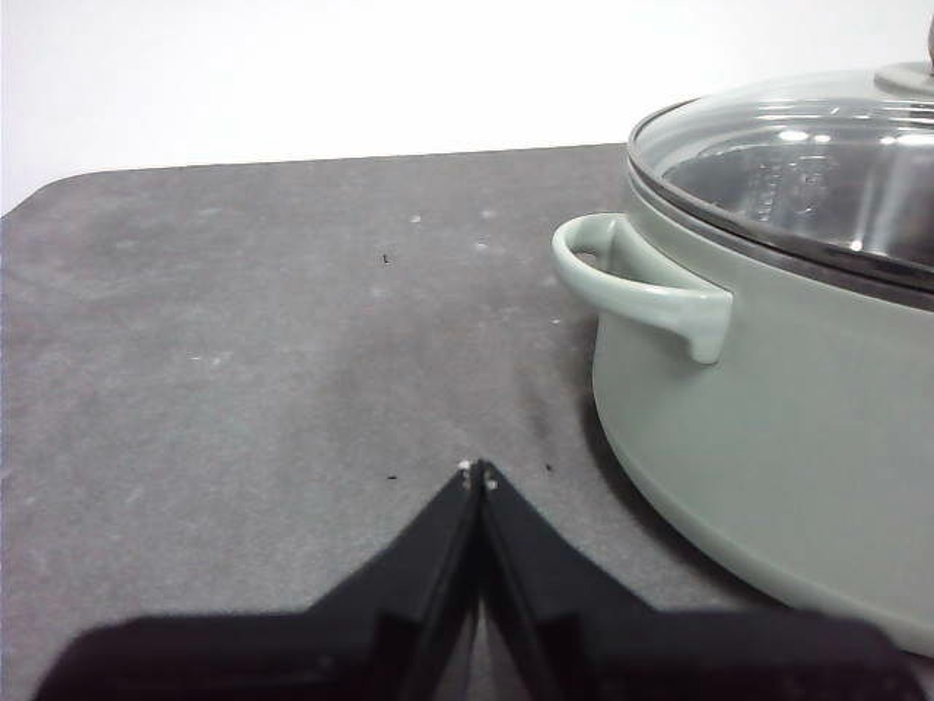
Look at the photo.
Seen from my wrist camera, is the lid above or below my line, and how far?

up: 4.2 cm

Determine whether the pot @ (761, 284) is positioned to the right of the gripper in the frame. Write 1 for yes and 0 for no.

1

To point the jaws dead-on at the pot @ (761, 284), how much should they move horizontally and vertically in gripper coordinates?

right: 8.0 cm, then up: 2.4 cm

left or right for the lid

right

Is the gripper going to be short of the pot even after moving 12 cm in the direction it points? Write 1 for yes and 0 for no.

0

